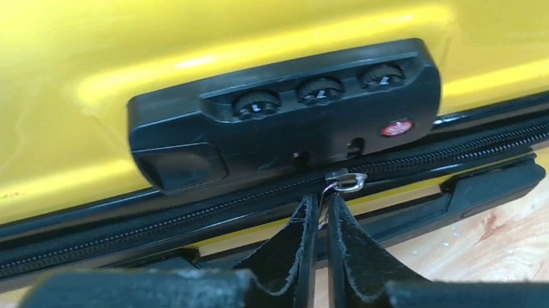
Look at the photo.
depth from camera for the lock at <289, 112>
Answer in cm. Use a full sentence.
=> From where the picture was taken, the lock at <289, 112> is about 9.1 centimetres away.
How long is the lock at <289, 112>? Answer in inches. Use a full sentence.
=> At full length, the lock at <289, 112> measures close to 3.1 inches.
